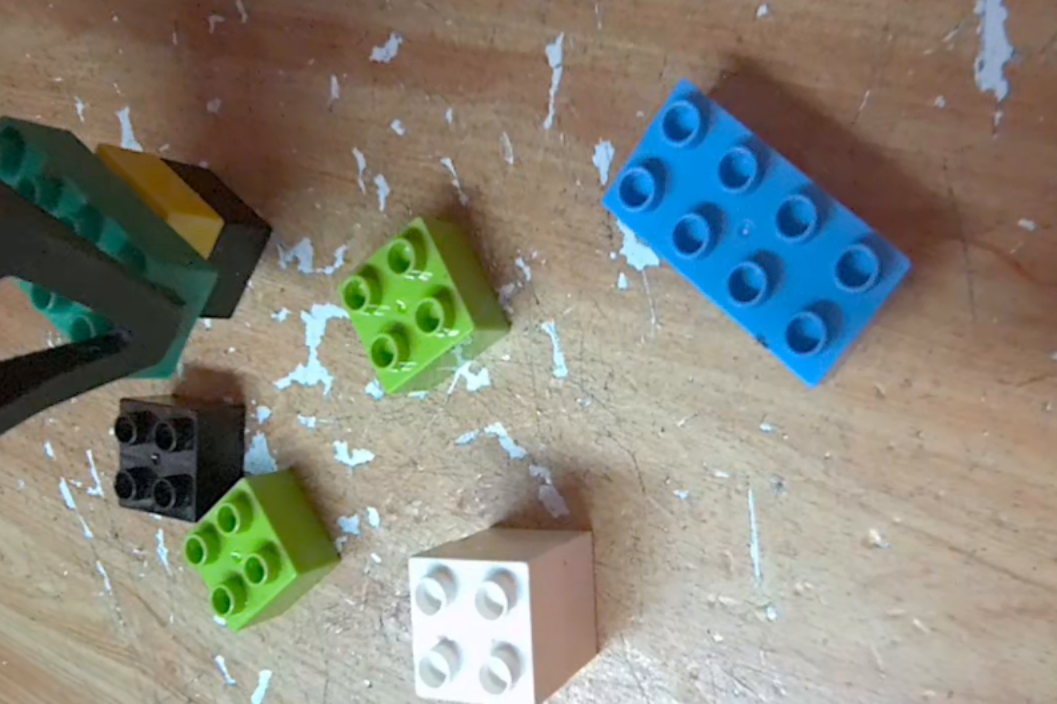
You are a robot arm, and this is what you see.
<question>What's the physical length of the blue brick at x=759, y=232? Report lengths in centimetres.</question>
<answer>6.4 centimetres</answer>
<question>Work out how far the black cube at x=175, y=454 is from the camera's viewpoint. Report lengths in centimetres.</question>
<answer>27.3 centimetres</answer>
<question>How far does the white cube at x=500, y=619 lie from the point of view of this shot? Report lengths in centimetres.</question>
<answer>20.1 centimetres</answer>
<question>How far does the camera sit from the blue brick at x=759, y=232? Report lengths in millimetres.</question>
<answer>193 millimetres</answer>
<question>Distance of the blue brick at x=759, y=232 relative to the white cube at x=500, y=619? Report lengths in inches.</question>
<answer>3.8 inches</answer>
